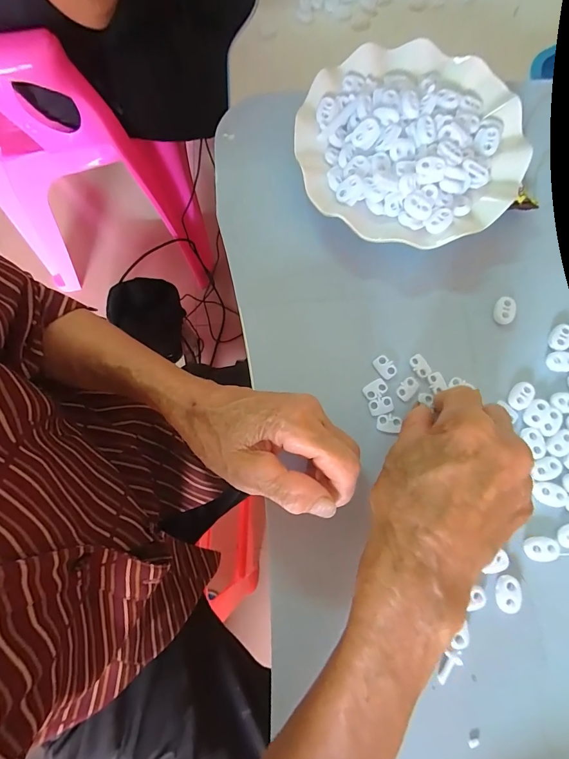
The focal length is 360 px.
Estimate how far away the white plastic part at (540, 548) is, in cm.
24.7
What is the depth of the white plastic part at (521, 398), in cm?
26.9
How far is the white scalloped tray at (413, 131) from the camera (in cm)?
29.1
